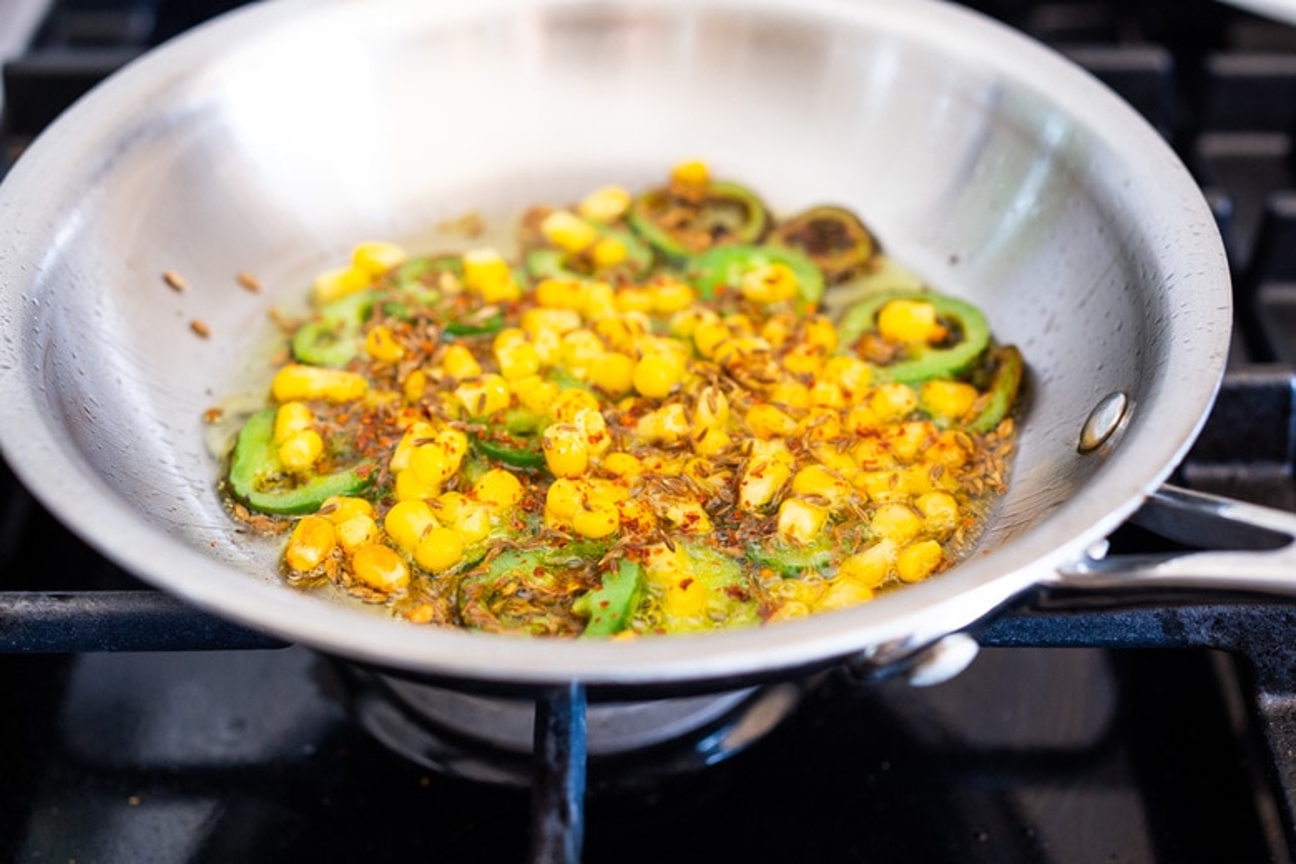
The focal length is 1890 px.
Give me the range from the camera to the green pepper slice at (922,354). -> roughly 15.2 inches
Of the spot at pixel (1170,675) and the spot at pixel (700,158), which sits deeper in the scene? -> the spot at pixel (700,158)
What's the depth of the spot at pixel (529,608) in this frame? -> roughly 13.1 inches
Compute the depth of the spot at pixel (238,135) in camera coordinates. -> roughly 15.9 inches
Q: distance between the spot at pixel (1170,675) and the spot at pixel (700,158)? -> roughly 6.3 inches
